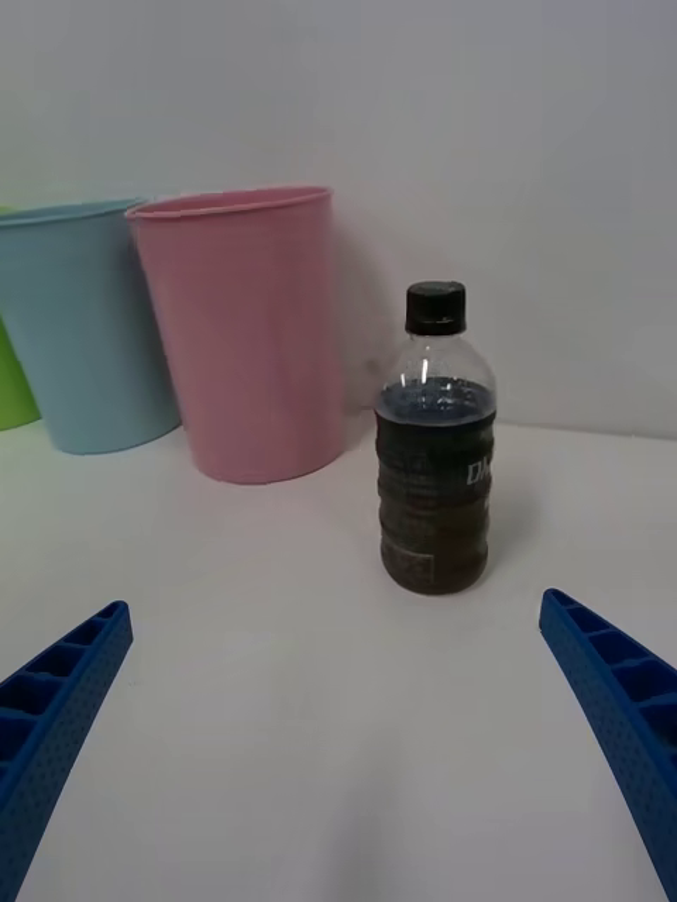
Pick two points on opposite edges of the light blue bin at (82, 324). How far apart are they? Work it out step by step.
Real size ≈ 26.8 cm
Edge pixels: (61, 205), (104, 453)
Apparent size = √((104 − 61)² + (453 − 205)²) = 252 px
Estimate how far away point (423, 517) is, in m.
0.31
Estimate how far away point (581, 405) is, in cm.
50.6
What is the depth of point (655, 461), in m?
0.46
